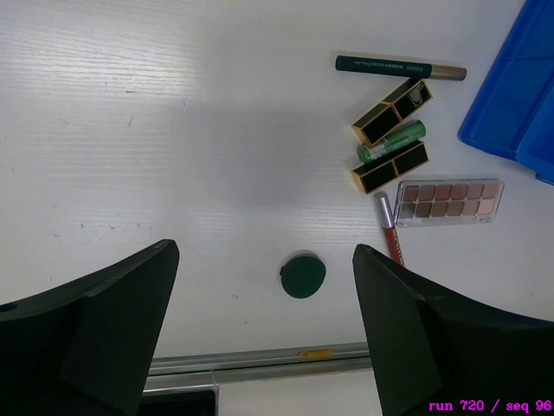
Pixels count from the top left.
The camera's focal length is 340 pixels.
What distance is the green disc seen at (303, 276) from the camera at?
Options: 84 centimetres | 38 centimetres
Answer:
38 centimetres
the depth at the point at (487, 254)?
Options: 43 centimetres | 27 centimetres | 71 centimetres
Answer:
43 centimetres
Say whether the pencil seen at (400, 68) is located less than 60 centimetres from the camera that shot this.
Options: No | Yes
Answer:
Yes
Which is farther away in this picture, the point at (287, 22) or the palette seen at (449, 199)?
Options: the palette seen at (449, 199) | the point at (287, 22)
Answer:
the palette seen at (449, 199)
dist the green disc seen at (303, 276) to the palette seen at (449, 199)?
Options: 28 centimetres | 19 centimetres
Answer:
19 centimetres
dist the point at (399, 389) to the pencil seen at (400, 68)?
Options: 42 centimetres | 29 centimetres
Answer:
29 centimetres
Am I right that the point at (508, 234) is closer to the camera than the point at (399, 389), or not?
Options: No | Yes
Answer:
No
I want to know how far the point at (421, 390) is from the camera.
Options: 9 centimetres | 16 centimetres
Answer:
9 centimetres
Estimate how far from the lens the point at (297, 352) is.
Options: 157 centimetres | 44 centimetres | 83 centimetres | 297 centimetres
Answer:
44 centimetres
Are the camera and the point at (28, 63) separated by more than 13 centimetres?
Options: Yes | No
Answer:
Yes
